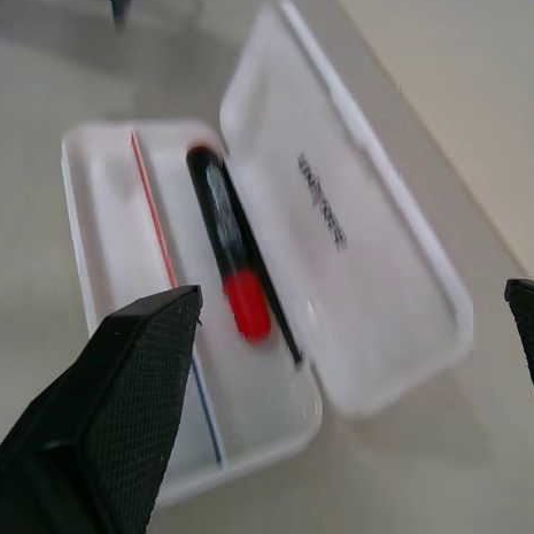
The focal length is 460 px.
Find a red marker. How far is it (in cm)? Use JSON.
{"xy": [242, 289], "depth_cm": 22.9}
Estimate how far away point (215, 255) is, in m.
0.24
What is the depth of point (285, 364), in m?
0.22
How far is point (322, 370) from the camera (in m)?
0.22
